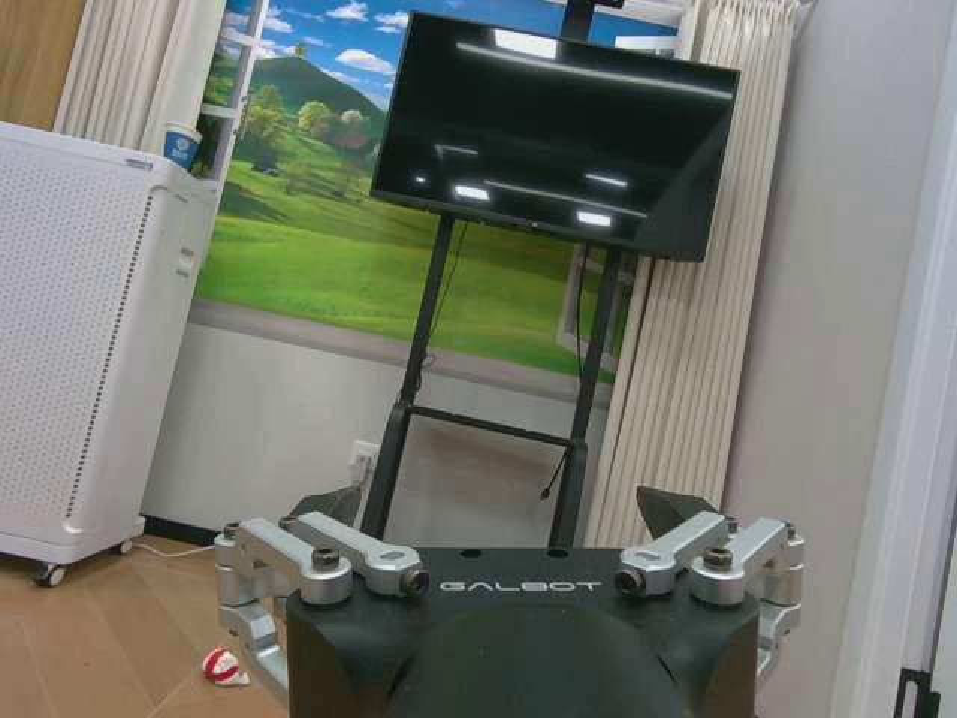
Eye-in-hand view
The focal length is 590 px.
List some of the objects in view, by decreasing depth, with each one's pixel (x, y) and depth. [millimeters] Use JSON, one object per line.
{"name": "white wall socket", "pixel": [364, 459], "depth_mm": 1784}
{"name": "beige curtain", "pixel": [138, 66], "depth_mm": 1751}
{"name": "beige curtain", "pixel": [672, 412], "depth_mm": 1681}
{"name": "black flat-screen television", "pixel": [577, 141], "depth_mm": 1624}
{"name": "black metal TV stand", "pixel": [382, 488], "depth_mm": 1545}
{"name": "blue paper cup", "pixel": [181, 142], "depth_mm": 1474}
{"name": "white air purifier", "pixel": [103, 247], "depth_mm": 1365}
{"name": "red and white ball", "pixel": [222, 666], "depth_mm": 1130}

